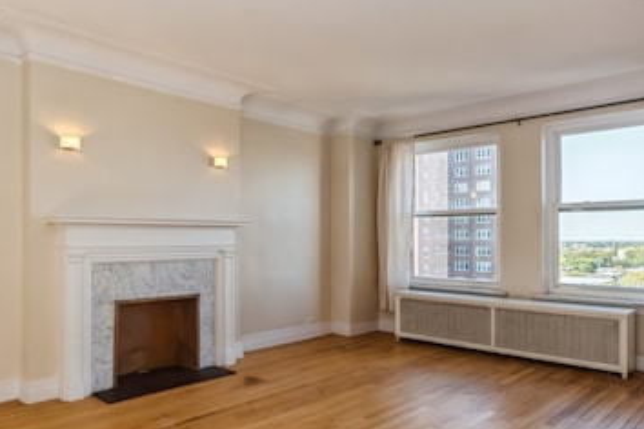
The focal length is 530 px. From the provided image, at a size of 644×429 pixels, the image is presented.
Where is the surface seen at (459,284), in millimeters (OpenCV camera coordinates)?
(1486, 795, 6193)

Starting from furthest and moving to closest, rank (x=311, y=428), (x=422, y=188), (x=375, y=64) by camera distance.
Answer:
(x=422, y=188) > (x=375, y=64) > (x=311, y=428)

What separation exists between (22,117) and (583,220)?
503 cm

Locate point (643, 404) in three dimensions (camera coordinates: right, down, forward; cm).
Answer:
(222, 135, 407)

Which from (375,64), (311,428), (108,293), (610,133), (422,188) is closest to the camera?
(311,428)

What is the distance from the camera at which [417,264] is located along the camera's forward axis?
6.56m

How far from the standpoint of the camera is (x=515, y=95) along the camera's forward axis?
564 cm

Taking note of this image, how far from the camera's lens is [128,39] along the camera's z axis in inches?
147

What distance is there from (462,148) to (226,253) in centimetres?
305

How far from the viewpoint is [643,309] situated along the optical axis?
16.6 feet

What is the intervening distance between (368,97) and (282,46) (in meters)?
1.70

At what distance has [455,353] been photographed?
219 inches

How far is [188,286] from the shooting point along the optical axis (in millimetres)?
4411

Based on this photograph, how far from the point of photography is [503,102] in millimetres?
5806

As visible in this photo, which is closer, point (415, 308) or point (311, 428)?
point (311, 428)

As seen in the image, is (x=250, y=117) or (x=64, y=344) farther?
(x=250, y=117)

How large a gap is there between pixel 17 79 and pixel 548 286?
5145mm

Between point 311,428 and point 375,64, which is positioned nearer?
point 311,428

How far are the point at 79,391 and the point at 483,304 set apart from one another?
152 inches

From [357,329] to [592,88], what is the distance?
3385mm

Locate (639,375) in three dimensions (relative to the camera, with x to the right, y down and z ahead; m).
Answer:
(2.64, 1.38, 4.90)

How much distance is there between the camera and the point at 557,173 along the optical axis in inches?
223

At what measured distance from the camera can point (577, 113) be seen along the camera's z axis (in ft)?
17.8
